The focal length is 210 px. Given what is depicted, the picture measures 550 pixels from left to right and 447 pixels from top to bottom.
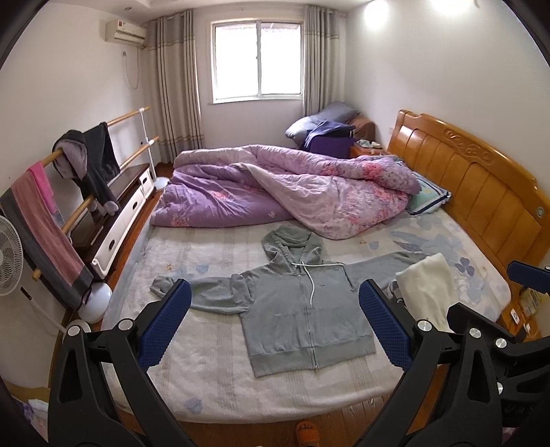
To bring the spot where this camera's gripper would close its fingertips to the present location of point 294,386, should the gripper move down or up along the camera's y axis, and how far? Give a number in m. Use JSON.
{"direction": "down", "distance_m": 0.474}

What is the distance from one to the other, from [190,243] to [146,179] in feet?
5.629

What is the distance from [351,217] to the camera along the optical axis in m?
1.049

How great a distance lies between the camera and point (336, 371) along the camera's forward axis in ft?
1.772

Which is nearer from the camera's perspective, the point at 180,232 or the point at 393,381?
the point at 393,381

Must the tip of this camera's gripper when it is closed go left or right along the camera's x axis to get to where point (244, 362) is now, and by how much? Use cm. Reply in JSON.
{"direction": "left", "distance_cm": 10.2}

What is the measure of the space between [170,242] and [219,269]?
33.5 centimetres

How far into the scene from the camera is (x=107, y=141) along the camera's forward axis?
4.339 ft

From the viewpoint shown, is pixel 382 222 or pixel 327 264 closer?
pixel 327 264

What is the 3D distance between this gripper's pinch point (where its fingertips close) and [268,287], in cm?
73.1

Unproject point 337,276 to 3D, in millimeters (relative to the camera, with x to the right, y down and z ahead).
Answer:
(265, 233, 864)

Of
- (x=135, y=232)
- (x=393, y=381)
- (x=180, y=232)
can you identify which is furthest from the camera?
(x=135, y=232)

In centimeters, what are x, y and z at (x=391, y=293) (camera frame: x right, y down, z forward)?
(45.8, 28.4, 71.4)

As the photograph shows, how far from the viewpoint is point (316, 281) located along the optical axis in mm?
848

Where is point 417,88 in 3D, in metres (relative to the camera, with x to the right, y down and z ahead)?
(1.351, -1.279, 1.371)

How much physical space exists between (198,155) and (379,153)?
1850mm

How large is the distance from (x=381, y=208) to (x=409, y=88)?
1528 millimetres

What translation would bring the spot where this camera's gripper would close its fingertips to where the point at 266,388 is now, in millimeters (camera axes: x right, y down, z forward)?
(-29, 477, 371)

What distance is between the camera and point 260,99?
112.61 inches

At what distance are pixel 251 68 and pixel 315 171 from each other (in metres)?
2.568

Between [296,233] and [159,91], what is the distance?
311.9cm

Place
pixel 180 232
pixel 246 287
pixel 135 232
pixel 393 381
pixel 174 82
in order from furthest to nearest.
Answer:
pixel 174 82
pixel 135 232
pixel 180 232
pixel 246 287
pixel 393 381

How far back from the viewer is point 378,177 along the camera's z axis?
3.695 feet

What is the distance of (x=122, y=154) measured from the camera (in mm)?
2047

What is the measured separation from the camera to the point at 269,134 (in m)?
3.181

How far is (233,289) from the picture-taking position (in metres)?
0.807

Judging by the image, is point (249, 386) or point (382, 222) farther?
point (382, 222)
